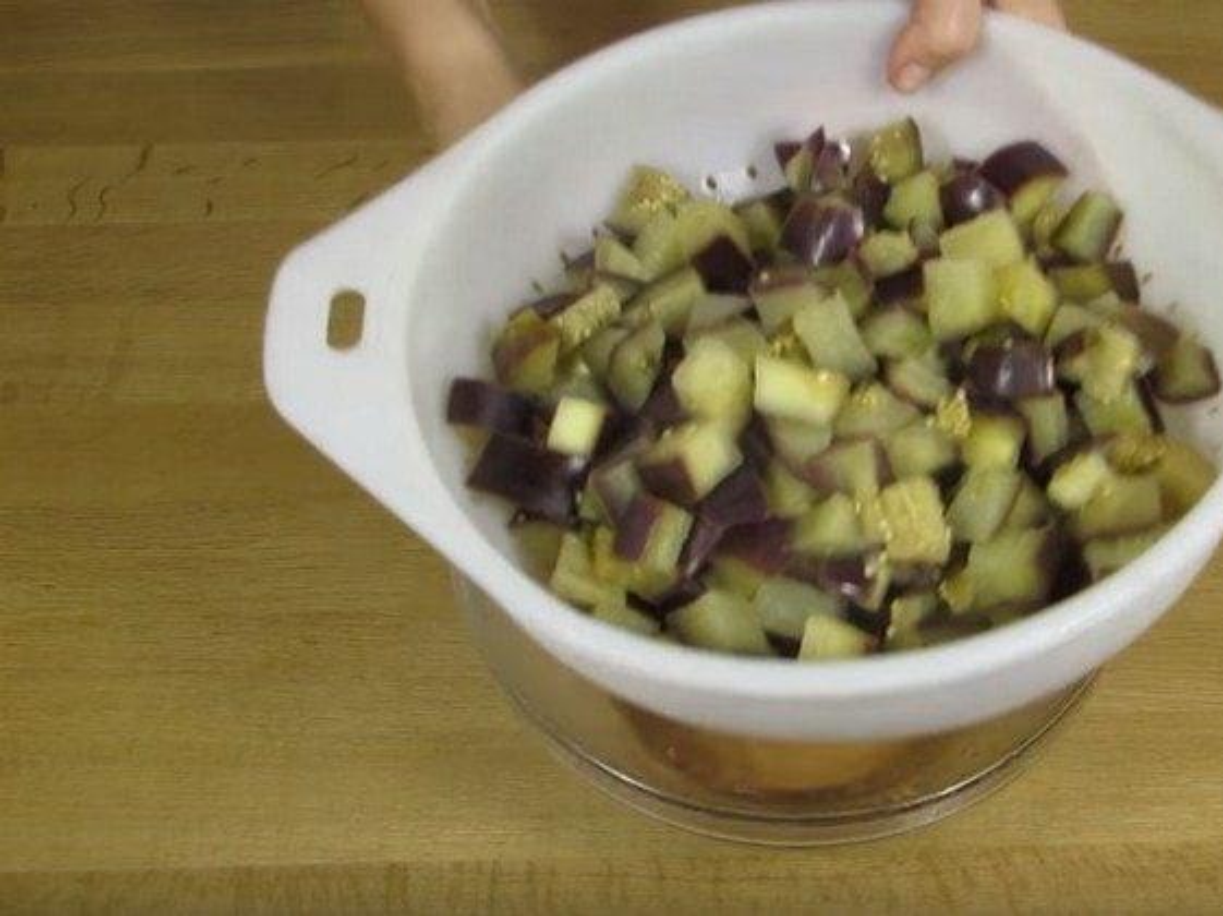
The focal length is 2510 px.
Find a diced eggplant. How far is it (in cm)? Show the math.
Position in the image: (528, 478)
Endpoints: (478, 456), (572, 496)
Size in the image = √((572 − 478)² + (496 − 456)²) = 102 px
Physical size ≈ 2.8 cm
Depth = focal length × physical size ÷ size in the image = 2510 × 2.8 ÷ 102 = 68.9 cm
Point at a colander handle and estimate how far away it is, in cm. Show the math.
Position in the image: (367, 367)
Endpoints: (345, 219), (415, 528)
Size in the image = √((415 − 345)² + (528 − 219)²) = 317 px
Physical size ≈ 8.3 cm
Depth = focal length × physical size ÷ size in the image = 2510 × 8.3 ÷ 317 = 65.7 cm
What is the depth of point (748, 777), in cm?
69.4
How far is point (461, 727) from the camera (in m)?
0.734
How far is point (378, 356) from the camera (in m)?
0.663
